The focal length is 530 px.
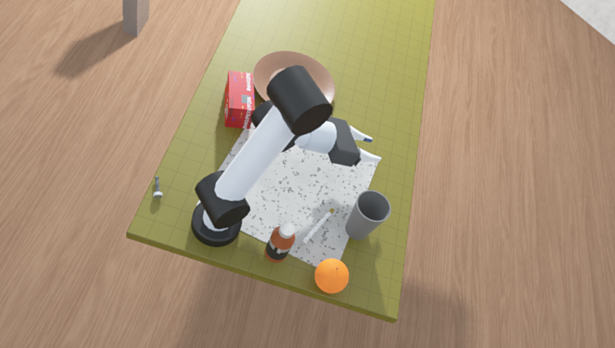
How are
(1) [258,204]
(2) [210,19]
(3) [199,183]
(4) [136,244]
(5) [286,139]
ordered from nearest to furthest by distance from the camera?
(5) [286,139] < (3) [199,183] < (1) [258,204] < (4) [136,244] < (2) [210,19]

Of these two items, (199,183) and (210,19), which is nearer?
(199,183)

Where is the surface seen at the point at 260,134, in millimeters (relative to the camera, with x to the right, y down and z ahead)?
(-83, -70, 947)

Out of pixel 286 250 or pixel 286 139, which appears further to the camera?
pixel 286 250

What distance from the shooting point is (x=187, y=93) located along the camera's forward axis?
2427 mm

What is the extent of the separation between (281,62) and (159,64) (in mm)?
1179

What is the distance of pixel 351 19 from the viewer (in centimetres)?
169.3

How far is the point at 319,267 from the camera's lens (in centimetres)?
112.9

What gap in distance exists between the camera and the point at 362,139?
131.8 centimetres

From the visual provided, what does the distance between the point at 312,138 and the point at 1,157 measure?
4.730 ft

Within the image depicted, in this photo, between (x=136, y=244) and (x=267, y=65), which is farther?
(x=136, y=244)

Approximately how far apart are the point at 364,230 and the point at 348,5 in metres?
0.858

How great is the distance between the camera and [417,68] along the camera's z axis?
164.8 centimetres

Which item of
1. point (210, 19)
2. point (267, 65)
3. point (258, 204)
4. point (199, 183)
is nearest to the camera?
point (199, 183)

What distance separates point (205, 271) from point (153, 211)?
88.1 cm

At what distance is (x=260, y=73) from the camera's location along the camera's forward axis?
144.3 centimetres

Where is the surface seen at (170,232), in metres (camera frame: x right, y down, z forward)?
(-0.291, 0.124, 1.140)

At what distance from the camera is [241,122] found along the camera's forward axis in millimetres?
1321

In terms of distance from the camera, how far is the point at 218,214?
1.035 meters

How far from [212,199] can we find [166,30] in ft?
5.916

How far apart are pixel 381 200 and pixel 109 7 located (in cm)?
198.5

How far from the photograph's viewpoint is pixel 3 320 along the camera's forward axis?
1722mm

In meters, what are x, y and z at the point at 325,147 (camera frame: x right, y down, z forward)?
(0.040, -0.060, 1.205)
